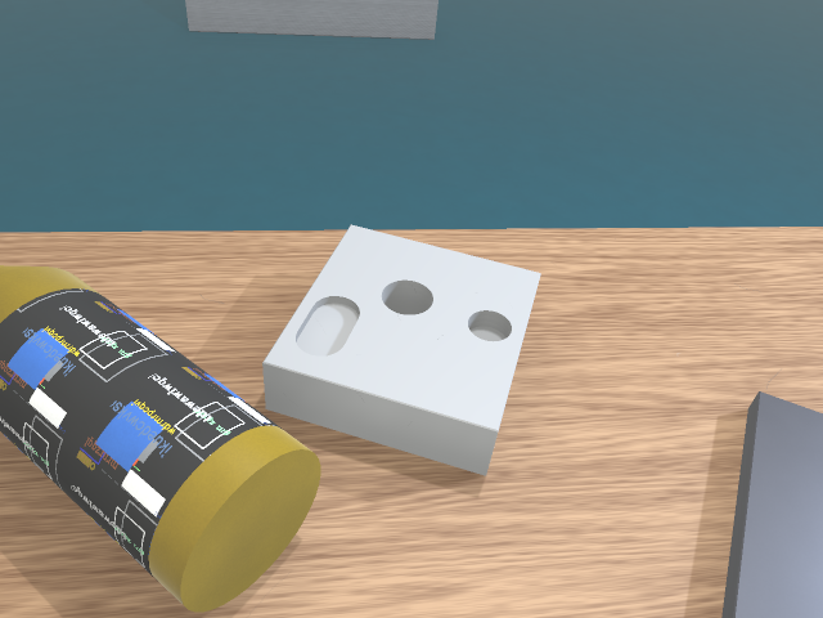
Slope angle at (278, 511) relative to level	90°
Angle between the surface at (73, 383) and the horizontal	22°
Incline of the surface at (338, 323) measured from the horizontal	0°
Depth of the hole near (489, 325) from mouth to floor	0.4 inches
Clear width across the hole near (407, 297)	0.9 inches
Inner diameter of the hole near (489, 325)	0.8 inches
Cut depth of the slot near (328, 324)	0.2 inches
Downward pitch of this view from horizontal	42°
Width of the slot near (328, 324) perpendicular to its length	0.9 inches
